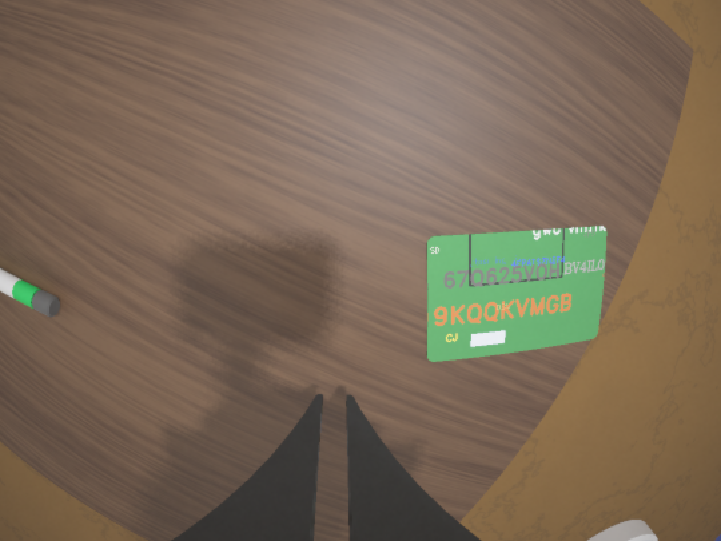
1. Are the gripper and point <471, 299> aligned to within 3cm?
No
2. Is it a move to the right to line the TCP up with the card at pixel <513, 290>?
Yes
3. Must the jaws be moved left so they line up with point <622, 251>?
No
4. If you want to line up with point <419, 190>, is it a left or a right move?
Right
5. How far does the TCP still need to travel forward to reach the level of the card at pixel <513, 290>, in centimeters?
Roughly 1.6cm
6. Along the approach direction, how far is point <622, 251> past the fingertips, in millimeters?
Roughly 15mm
